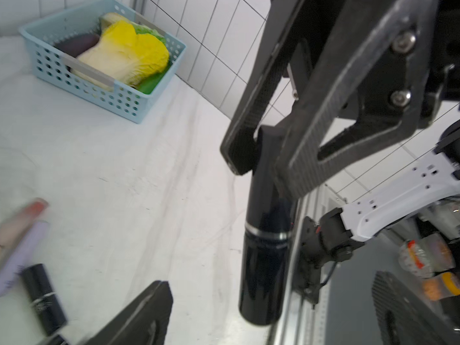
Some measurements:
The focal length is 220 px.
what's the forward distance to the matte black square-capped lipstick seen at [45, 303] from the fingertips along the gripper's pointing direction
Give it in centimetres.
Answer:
9 centimetres
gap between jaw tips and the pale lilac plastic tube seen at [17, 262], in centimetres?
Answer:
32 centimetres
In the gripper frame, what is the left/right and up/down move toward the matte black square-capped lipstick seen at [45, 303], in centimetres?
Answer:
left: 24 centimetres / down: 15 centimetres
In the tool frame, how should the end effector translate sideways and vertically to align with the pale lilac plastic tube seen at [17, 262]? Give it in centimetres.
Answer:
left: 28 centimetres / down: 12 centimetres
